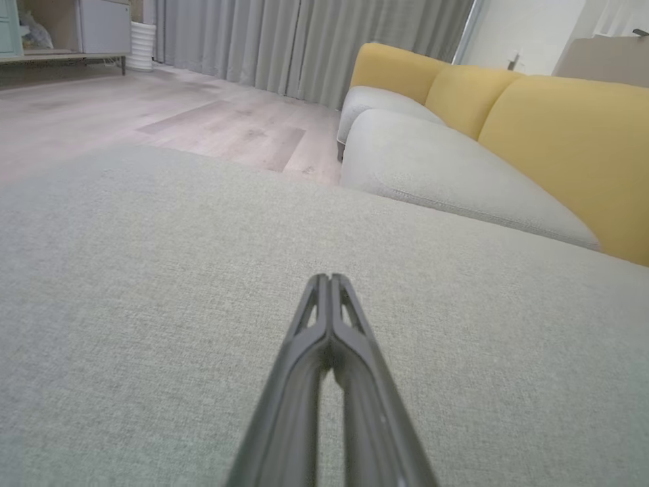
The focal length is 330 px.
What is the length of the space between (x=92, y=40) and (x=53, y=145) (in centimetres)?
134.8

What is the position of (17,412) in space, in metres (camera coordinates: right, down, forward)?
(-0.141, 0.078, 0.143)

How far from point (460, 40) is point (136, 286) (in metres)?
3.796

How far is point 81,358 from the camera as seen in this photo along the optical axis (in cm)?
16.9

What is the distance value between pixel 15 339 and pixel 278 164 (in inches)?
59.77

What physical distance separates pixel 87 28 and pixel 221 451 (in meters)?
2.739

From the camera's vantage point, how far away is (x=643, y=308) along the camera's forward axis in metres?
0.345

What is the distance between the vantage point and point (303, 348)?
0.237 feet

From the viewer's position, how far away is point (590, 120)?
2.965 ft

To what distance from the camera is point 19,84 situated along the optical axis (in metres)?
1.764

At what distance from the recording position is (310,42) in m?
3.265

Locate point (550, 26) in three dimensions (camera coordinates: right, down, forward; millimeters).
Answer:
(1202, -1155, 1728)

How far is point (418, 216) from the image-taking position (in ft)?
1.403

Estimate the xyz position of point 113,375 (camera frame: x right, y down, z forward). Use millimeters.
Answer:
(-110, 69, 166)

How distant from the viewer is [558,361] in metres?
0.240

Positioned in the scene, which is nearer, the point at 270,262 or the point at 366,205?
the point at 270,262

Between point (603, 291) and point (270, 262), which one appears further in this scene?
point (603, 291)

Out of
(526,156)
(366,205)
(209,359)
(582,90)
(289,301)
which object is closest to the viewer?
(209,359)

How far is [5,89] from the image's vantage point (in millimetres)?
1633

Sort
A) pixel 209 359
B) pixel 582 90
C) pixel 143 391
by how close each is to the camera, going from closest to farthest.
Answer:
pixel 143 391 → pixel 209 359 → pixel 582 90

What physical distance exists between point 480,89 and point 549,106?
65.1 centimetres

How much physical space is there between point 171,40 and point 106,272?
395.6 centimetres
